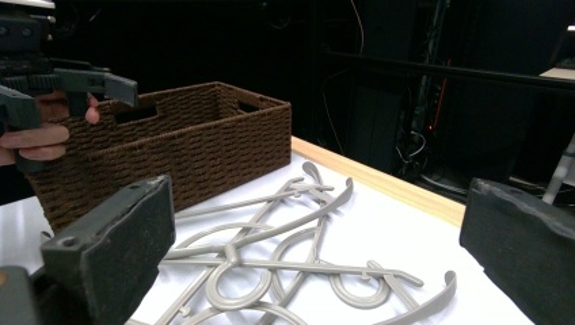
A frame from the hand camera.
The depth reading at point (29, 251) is 0.38 m.
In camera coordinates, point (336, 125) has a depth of 1.58 m.
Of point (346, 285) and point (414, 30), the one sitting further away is point (414, 30).
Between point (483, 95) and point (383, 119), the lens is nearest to point (483, 95).
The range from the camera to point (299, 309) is 0.30 m.
